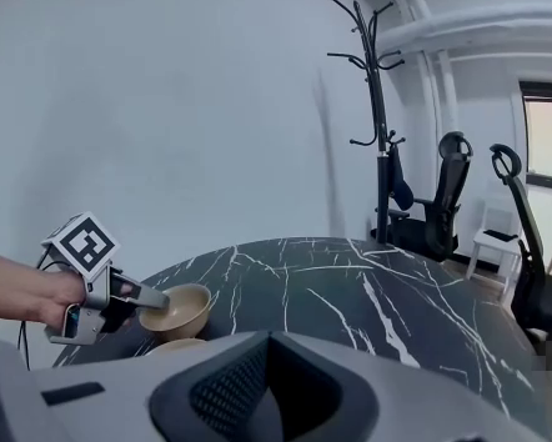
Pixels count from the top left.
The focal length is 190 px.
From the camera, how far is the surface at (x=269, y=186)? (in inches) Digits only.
32.7
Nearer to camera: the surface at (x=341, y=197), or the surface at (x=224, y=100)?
surface at (x=224, y=100)
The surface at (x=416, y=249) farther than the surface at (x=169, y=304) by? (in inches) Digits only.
31.4
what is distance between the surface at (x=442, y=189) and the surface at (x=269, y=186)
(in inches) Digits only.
38.1
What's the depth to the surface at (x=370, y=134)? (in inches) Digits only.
47.8
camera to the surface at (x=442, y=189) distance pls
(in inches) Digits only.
33.9
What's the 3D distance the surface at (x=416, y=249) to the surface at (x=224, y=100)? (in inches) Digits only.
53.8
